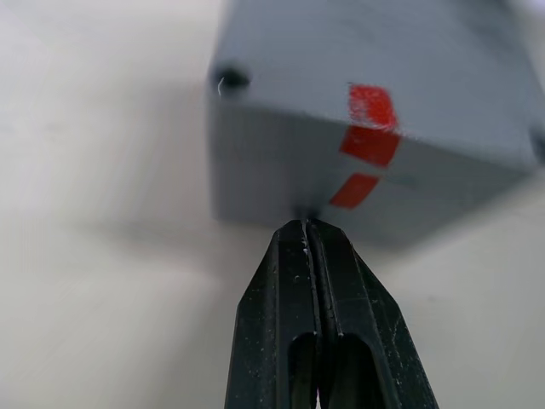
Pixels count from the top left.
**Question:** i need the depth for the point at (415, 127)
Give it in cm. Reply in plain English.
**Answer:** The distance between the lens and the point at (415, 127) is 6.5 cm.

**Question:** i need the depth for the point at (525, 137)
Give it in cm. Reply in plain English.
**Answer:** The distance between the lens and the point at (525, 137) is 6.8 cm.

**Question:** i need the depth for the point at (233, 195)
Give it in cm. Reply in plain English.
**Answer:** The distance between the lens and the point at (233, 195) is 8.9 cm.

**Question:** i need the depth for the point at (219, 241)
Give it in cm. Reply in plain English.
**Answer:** The distance between the lens and the point at (219, 241) is 10.0 cm.

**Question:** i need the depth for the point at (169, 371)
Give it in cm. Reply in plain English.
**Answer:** The distance between the lens and the point at (169, 371) is 8.0 cm.

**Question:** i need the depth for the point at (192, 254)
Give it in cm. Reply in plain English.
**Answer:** The distance between the lens and the point at (192, 254) is 9.7 cm.

